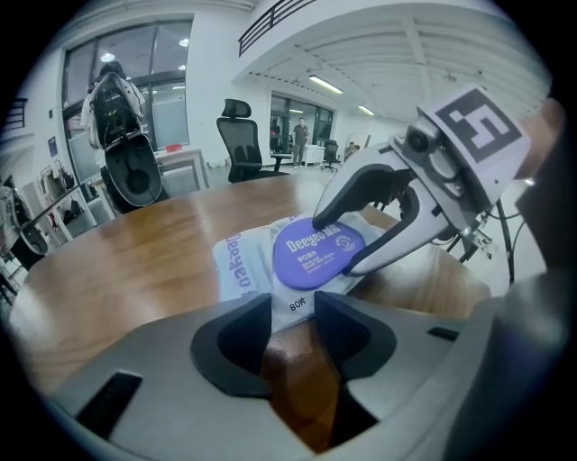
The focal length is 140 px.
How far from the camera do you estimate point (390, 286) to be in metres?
0.14

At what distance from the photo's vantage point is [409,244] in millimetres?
75

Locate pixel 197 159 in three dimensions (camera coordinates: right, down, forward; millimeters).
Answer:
(-783, -586, 955)

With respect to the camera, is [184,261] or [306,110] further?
[306,110]

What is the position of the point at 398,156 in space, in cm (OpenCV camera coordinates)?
(9.0, -6.1, 8.8)

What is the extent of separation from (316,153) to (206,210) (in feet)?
17.44

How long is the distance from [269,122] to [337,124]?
317.1cm

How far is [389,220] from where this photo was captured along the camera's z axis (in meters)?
0.26

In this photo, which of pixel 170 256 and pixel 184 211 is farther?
pixel 184 211

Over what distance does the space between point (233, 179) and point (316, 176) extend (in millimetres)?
3292

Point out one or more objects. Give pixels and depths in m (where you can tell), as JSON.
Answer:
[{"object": "lid", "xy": [318, 255], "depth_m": 0.112}, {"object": "pack", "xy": [297, 302]}]

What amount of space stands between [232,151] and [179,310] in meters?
1.26

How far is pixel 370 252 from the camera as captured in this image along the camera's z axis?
0.09m

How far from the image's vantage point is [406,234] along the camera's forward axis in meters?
0.08

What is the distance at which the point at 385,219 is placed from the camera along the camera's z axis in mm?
257

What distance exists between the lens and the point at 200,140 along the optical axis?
2.63m

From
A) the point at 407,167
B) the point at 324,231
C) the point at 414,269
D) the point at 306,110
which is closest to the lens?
the point at 407,167

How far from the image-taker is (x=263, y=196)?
303mm
